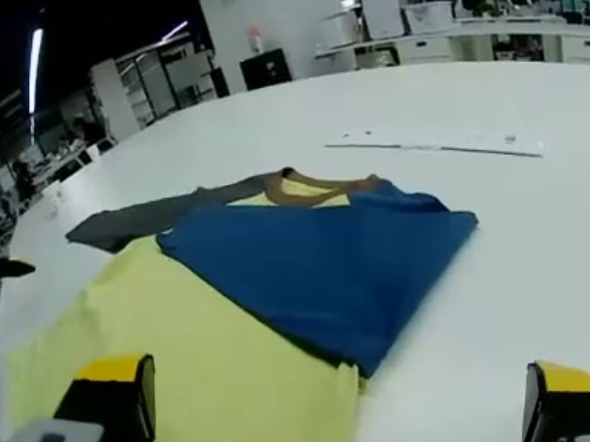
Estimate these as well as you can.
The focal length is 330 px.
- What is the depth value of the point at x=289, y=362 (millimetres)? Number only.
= 178
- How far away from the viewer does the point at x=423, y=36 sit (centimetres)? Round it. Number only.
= 179
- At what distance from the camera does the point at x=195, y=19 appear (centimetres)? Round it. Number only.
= 303
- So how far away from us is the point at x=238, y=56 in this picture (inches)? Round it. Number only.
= 111
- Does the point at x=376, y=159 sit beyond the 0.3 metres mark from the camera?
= Yes
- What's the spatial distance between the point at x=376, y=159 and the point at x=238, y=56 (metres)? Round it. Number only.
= 2.96
